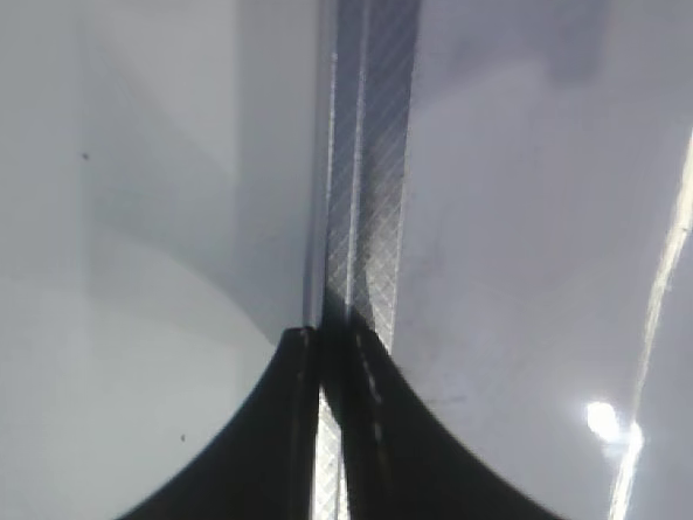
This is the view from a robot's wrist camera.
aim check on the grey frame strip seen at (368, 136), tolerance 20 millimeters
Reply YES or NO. NO.
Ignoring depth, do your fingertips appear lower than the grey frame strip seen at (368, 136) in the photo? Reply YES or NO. YES.
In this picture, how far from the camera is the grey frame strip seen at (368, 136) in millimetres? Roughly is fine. 105 millimeters.
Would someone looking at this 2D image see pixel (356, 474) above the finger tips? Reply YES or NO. NO.
